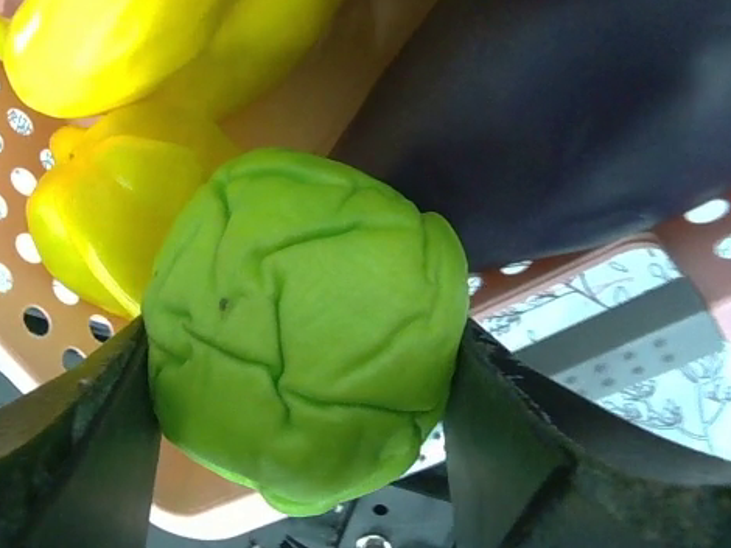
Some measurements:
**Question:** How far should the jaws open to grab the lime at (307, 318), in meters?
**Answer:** 0.059 meters

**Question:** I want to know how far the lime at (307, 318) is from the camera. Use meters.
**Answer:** 0.113 meters from the camera.

